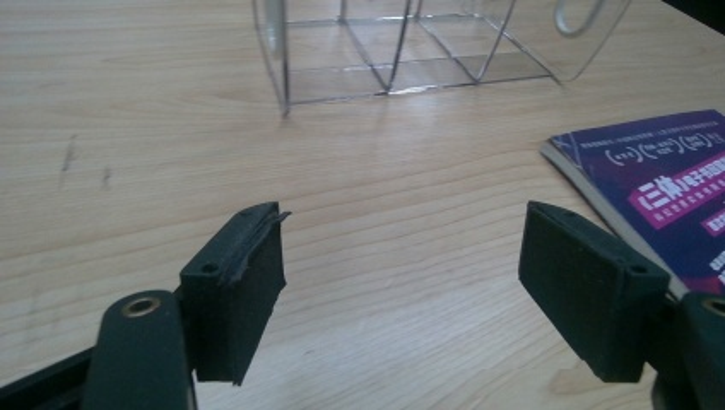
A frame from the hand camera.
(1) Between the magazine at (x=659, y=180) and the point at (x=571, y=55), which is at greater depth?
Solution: the point at (x=571, y=55)
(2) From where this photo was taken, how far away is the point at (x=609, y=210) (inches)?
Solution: around 8.6 in
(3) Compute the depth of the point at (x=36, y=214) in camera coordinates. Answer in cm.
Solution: around 18.4 cm
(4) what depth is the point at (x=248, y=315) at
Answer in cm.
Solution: around 7.6 cm
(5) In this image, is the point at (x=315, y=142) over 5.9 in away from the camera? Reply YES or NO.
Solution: YES
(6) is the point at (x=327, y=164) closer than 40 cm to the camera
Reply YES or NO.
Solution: YES
